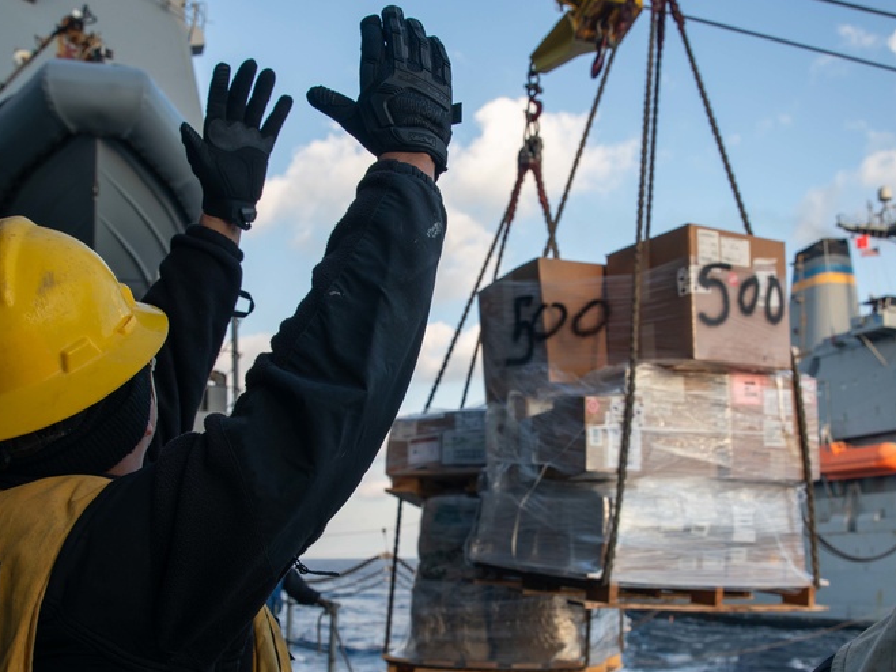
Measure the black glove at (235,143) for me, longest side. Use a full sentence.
Physically, the black glove at (235,143) is about 8.9 inches in length.
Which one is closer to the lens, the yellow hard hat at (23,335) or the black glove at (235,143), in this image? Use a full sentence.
Comparing the yellow hard hat at (23,335) with the black glove at (235,143), the nearer to the camera is the yellow hard hat.
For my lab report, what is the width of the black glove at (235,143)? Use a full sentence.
In reality, the black glove at (235,143) is 5.1 inches wide.
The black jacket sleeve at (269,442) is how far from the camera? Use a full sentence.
The distance from the camera to the black jacket sleeve at (269,442) is 41.0 inches.
